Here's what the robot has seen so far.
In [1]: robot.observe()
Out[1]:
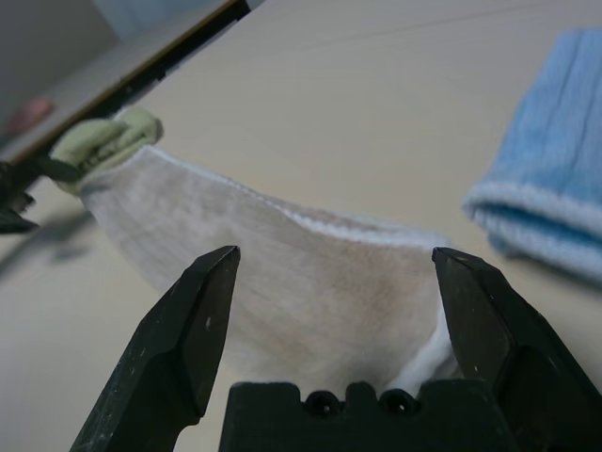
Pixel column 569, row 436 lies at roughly 66 millimeters from the camera.
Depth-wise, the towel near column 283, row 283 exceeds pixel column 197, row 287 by 144 millimeters.
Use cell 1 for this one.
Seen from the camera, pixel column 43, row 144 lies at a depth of 997 millimeters.
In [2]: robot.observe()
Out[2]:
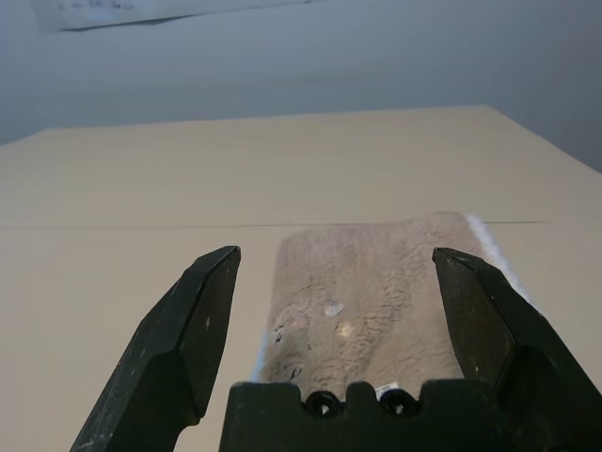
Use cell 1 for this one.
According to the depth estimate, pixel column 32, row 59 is 1794 millimeters from the camera.
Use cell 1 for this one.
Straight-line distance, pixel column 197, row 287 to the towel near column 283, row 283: 146 millimeters.
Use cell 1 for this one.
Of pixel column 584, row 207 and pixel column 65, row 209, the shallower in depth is pixel column 584, row 207.
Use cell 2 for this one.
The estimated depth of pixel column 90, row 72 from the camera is 1164 millimeters.
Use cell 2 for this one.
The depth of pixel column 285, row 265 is 359 millimeters.
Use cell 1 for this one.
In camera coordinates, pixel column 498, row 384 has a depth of 80 millimeters.
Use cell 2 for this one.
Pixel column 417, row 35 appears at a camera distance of 1013 millimeters.
